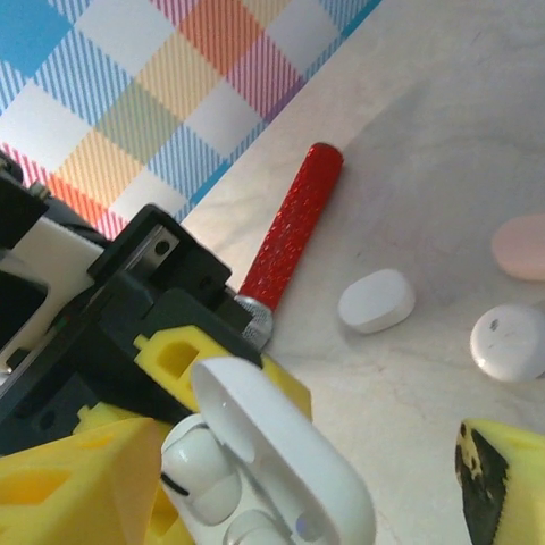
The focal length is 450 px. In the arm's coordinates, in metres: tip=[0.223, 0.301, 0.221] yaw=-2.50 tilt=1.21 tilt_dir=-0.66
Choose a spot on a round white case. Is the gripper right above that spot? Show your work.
Round white case: pixel (513, 342)
Spot straight below the gripper: (308, 442)
Gap right in the image ≈ 0.020 m
Gap up in the image ≈ 0.101 m
Image right, in the arm's axes = (cos(yaw), sin(yaw)) = (cos(-2.50), sin(-2.50)) = (-0.801, -0.598)
Image up, in the arm's axes = (-sin(yaw), cos(yaw)) = (0.598, -0.801)
Move = gap right · image right + gap up · image up = 0.020 · (-0.801, -0.598) + 0.101 · (0.598, -0.801) = (0.044, -0.093) m
New position = tip + move = (0.223, 0.301) + (0.044, -0.093) = (0.267, 0.208) m
Distance to move = √(0.044² + (-0.093)²) = 0.103 m
Lined up (within 0.02 m)? 0.103 ≥ 0.02, so no
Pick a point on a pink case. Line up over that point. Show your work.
Pink case: pixel (544, 245)
Spot straight below the gripper: (308, 442)
Gap right in the image ≈ 0.056 m
Gap up in the image ≈ 0.155 m
Image right, in the arm's axes = (cos(yaw), sin(yaw)) = (cos(-2.50), sin(-2.50)) = (-0.801, -0.598)
Image up, in the arm's axes = (-sin(yaw), cos(yaw)) = (0.598, -0.801)
Move = gap right · image right + gap up · image up = 0.056 · (-0.801, -0.598) + 0.155 · (0.598, -0.801) = (0.048, -0.158) m
New position = tip + move = (0.223, 0.301) + (0.048, -0.158) = (0.271, 0.143) m
Distance to move = √(0.048² + (-0.158)²) = 0.165 m
Lined up before the move (within 0.02 m)? 0.165 ≥ 0.02, so no
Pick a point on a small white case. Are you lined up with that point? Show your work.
Small white case: pixel (375, 300)
Spot straight below the gripper: (308, 442)
Gap right in the image ≈ -0.064 m (measured in the arm's xy plane; from this camera angle, the point appears right of the landing spot)
Gap up in the image ≈ 0.164 m
Image right, in the arm's axes = (cos(yaw), sin(yaw)) = (cos(-2.50), sin(-2.50)) = (-0.801, -0.598)
Image up, in the arm's axes = (-sin(yaw), cos(yaw)) = (0.598, -0.801)
Move = gap right · image right + gap up · image up = -0.064 · (-0.801, -0.598) + 0.164 · (0.598, -0.801) = (0.149, -0.093) m
New position = tip + move = (0.223, 0.301) + (0.149, -0.093) = (0.372, 0.208) m
Distance to move = √(0.149² + (-0.093)²) = 0.176 m
Lined up (within 0.02 m)? 0.176 ≥ 0.02, so no
